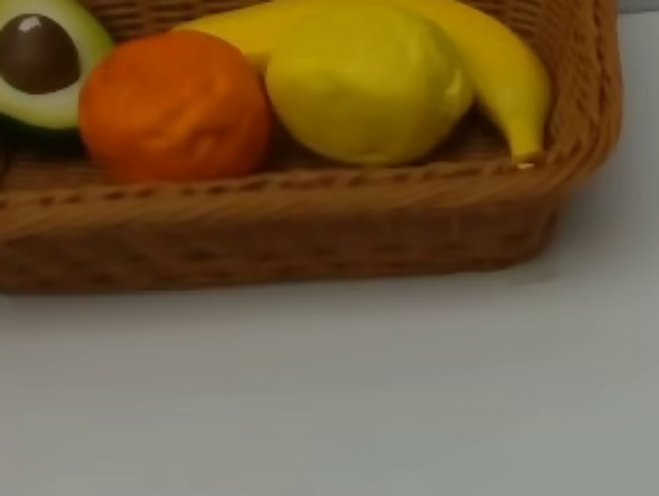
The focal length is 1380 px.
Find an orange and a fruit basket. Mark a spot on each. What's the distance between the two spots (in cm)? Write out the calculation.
Orange: pixel (173, 107), depth: about 53.8 cm
Fruit basket: pixel (31, 218), depth: about 49.8 cm
Difference across the image: about 6.3 cm
Depth difference = 53.8 - 49.8 = 4.0 cm
Distance = sqrt(difference across the image^2 + depth difference^2) = sqrt(6.3^2 + 4.0^2) = 7.5 cm
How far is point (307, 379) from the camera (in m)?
0.53
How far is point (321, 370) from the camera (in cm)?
52.7
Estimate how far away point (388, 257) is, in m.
0.54
